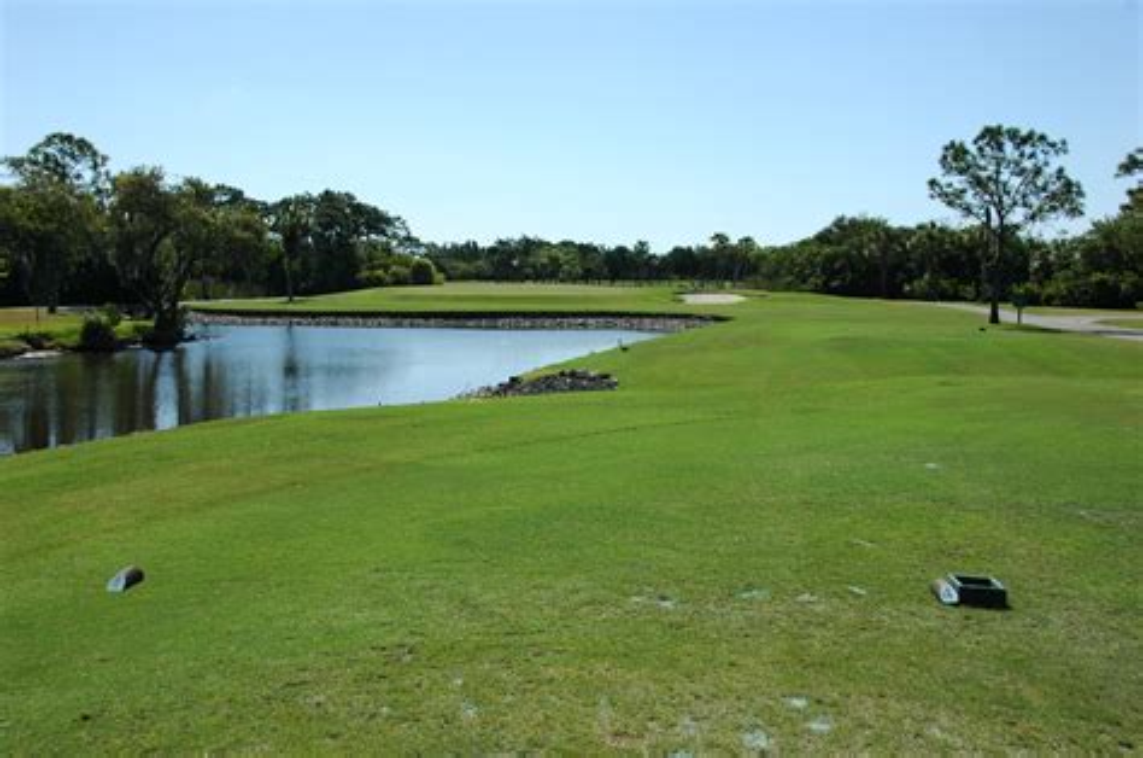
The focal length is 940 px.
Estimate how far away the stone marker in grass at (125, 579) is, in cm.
807.0
